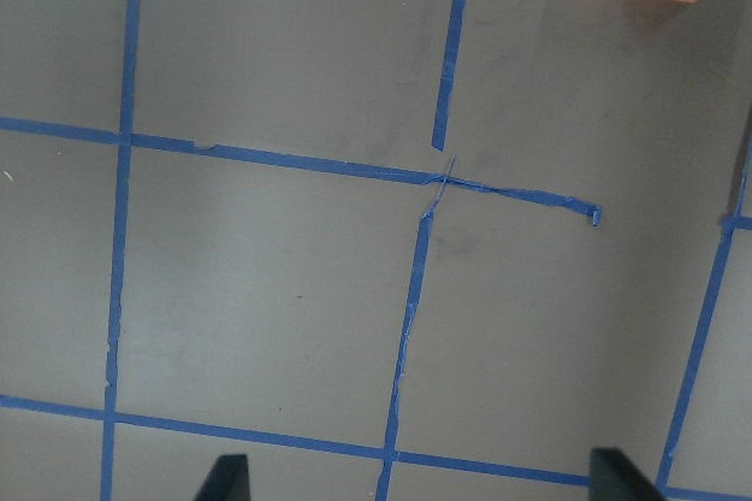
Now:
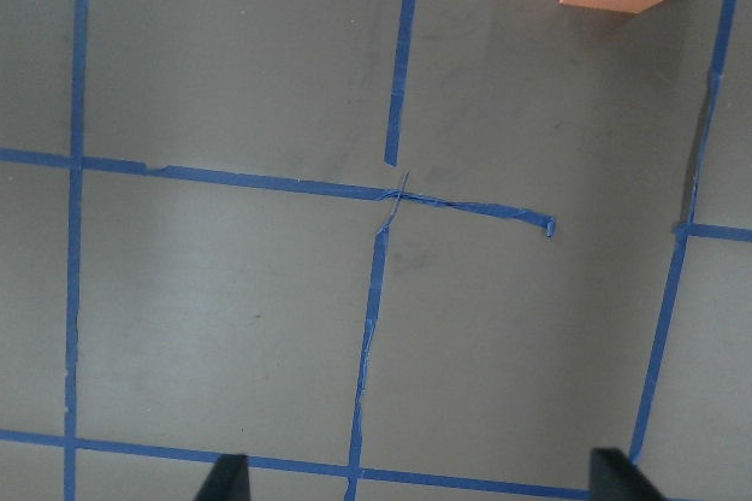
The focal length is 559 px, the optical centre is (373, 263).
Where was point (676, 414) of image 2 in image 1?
[714, 408]
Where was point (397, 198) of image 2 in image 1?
[443, 182]
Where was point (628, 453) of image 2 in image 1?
[662, 446]
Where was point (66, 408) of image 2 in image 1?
[107, 383]
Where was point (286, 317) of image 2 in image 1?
[328, 299]
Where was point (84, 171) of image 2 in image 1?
[133, 148]
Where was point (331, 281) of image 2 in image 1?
[373, 264]
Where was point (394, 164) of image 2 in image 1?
[441, 148]
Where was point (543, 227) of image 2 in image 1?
[588, 215]
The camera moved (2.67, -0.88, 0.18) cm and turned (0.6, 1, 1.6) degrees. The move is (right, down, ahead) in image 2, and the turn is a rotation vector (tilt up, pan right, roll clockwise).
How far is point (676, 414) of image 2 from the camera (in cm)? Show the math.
Match in image 1: (714, 408)
Lens distortion: small
With the camera's turn undone = (714, 408) rotated by (-0.6, -1, -1.6) degrees = (706, 403)
Parallax in x = 706 - 676 = 30 px
Pixels from centre = 706 - 373 = 333 px
Depth = (focal length * move right - pixels from centre * move ahead) / parallax = (559 * 2.67 - 333 * 0.18) / 30 = (1492.53 - 59.94) / 30 = 1432.59 / 30 = 47.8 cm
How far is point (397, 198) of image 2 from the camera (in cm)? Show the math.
Match in image 1: (443, 182)
Lens distortion: small
With the camera's turn undone = (443, 182) rotated by (-0.6, -1, -1.6) degrees = (431, 186)
Parallax in x = 431 - 397 = 34 px
Pixels from centre = 431 - 373 = 58 px
Depth = (focal length * move right - pixels from centre * move ahead) / parallax = (559 * 2.67 - 58 * 0.18) / 34 = (1492.53 - 10.44) / 34 = 1482.09 / 34 = 43.6 cm
